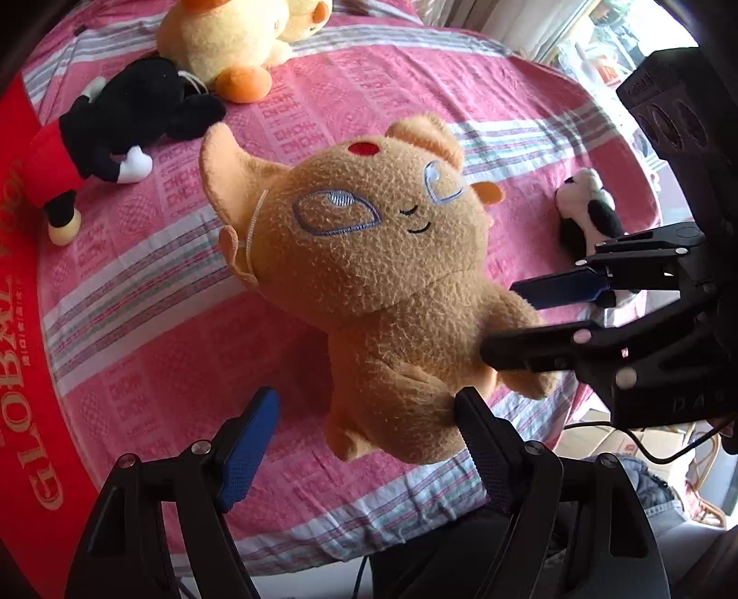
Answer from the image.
real distance the spot at 296,247 to the spot at 292,329: 8 cm
greater camera distance (the spot at 292,329, the spot at 285,213): the spot at 292,329
Euclidean the spot at 218,289–the spot at 349,391: 12 cm
